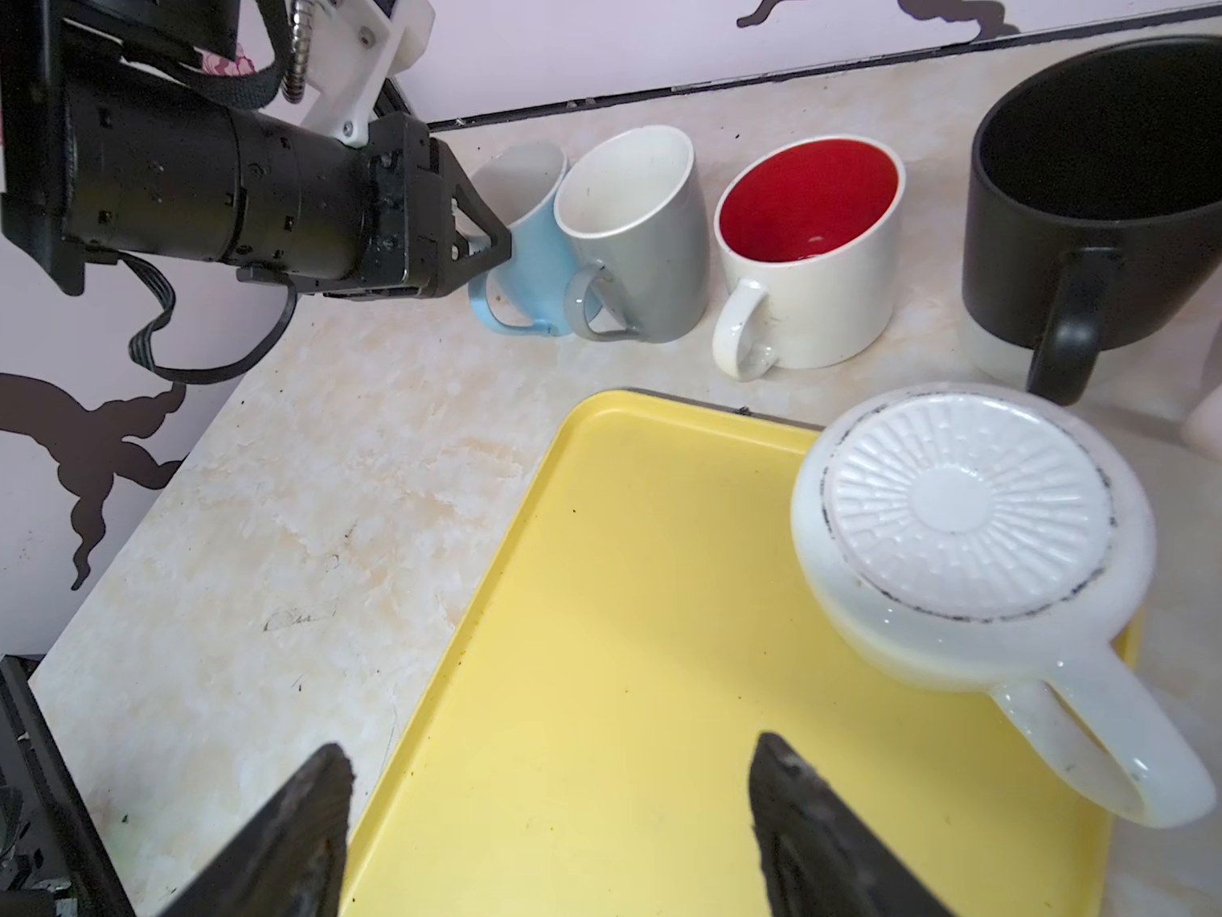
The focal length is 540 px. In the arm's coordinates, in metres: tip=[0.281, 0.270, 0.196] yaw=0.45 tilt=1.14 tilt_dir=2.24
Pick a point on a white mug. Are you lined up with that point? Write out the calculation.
White mug: pixel (967, 536)
Spot straight below the gripper: (725, 828)
Error right in the picture ≈ 0.100 m
Error up in the picture ≈ 0.063 m
Picture right, in the arm's axes = (cos(yaw), sin(yaw)) = (cos(0.45), sin(0.45)) = (0.900, 0.435)
Picture up, in the arm's axes = (-sin(yaw), cos(yaw)) = (-0.435, 0.900)
Move = error right × picture right + error up × picture up = 0.100 × (0.900, 0.435) + 0.063 × (-0.435, 0.900) = (0.063, 0.100) m
Target = tip + move = (0.281, 0.270) + (0.063, 0.100) = (0.344, 0.370) m
Distance to move = √(0.063² + 0.100²) = 0.118 m
Lined up (within 0.02 m)? 0.118 ≥ 0.02, so no
